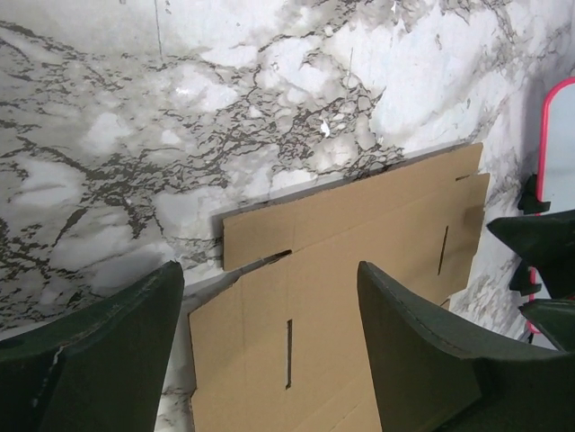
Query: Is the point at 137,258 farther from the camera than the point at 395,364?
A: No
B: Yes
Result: B
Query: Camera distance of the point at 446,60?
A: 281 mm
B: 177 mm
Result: A
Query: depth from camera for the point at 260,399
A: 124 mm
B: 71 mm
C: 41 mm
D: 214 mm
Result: D
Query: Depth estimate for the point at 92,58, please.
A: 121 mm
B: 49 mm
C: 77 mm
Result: A
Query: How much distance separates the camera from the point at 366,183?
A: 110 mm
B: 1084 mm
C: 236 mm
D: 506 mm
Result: C
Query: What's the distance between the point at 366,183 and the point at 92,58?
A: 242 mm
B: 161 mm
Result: B
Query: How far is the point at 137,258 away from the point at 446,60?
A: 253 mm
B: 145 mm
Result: A
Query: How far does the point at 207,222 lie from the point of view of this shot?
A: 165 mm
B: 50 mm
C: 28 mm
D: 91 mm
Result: A
